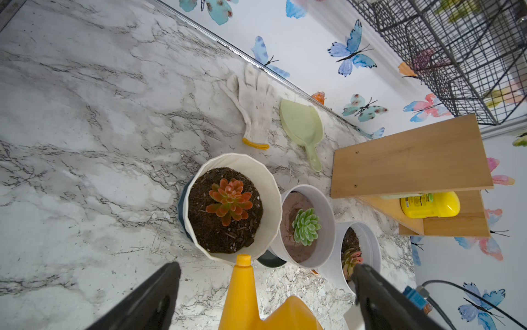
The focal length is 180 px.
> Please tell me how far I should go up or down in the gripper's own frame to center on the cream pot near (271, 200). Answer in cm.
9.2 cm down
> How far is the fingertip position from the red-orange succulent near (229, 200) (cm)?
about 17.0 cm
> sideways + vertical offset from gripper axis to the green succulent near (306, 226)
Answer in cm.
7.0 cm right, 13.8 cm down
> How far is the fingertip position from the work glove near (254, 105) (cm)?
about 40.7 cm
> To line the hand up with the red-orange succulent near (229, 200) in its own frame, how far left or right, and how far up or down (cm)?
5.0 cm left, 6.5 cm down
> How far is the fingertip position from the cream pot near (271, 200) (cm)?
about 20.7 cm
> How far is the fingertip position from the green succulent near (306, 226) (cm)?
about 23.6 cm
